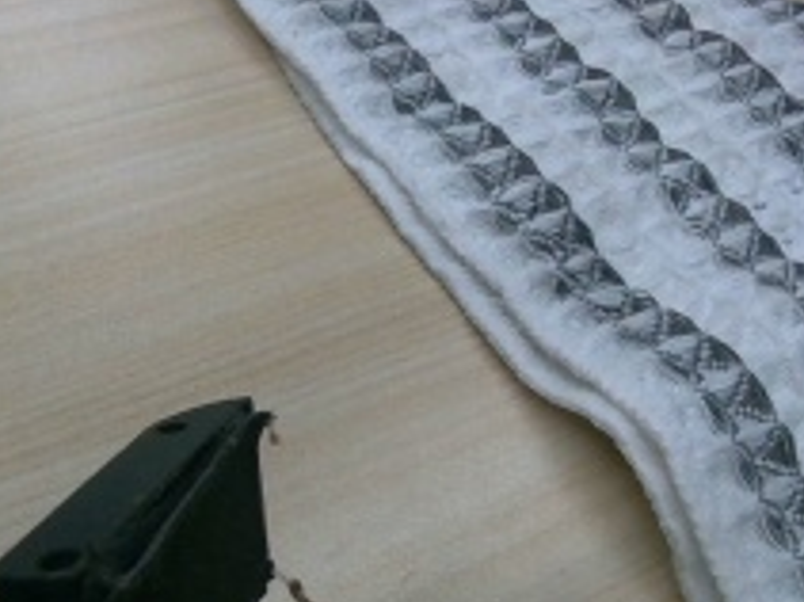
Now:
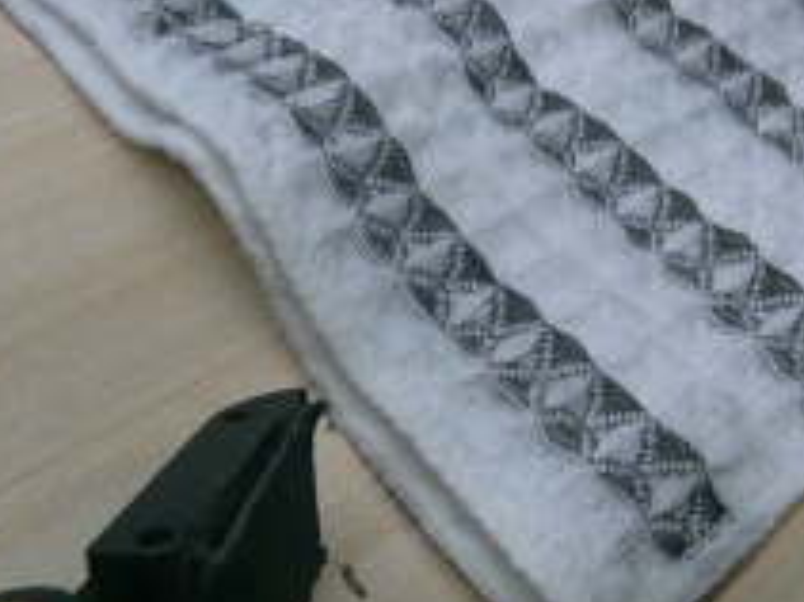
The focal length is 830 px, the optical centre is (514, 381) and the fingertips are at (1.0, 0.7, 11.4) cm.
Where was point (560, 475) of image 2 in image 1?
out of view
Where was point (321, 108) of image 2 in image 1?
[723, 392]
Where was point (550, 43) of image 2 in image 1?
out of view
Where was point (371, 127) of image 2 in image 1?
[763, 412]
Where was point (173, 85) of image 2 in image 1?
[582, 351]
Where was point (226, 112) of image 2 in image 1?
[642, 388]
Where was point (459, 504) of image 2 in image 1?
out of view
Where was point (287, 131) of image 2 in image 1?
[700, 415]
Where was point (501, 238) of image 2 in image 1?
out of view
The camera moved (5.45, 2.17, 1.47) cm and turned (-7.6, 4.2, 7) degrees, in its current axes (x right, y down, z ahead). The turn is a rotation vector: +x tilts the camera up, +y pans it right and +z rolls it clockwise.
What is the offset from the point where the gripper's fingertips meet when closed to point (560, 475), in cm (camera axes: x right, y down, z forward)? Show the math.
Match in image 1: out of view, so can't triangulate
Estimated depth ≈ 11.5 cm
Right of the camera = (x − centre x) × depth / focal length = (560 − 514) × 11.5 / 830 = 0.6 cm
Down from the camera = (y − centre y) × depth / focal length = (475 − 381) × 11.5 / 830 = 1.3 cm
Offset = (right, down, depth) − fingertips = (0.6, 1.3, 11.5) − (1.0, 0.7, 11.4) = (-0.4, 0.6, 0.1) cm
Would the fingertips close on that exact spot? yes
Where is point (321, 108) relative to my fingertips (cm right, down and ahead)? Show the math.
Match in image 1: (723, 392)
Lens distortion: small
Without the rotation = (723, 392) rotated by (7.6, -4.2, -7) degrees = (654, 261)
Disparity in x = 654 − 321 = 333 px
Pixels from centre = 654 − 514 = 140 px
Depth = (focal length × move right − pixels from centre × move ahead) / disparity = (830 × 5.45 − 140 × 1.47) / 333 = (4523.5 − 205.8) / 333 = 4317.7 / 333 = 13.0 cm
Right of the camera = (x − centre x) × depth / focal length = (321 − 514) × 13.0 / 830 = -3.0 cm
Down from the camera = (y − centre y) × depth / focal length = (108 − 381) × 13.0 / 830 = -4.3 cm
Offset = (right, down, depth) − fingertips = (-3.0, -4.3, 13.0) − (1.0, 0.7, 11.4) = (-4.0, -5.0, 1.6) cm
Would the fingertips close on that exact spot? no
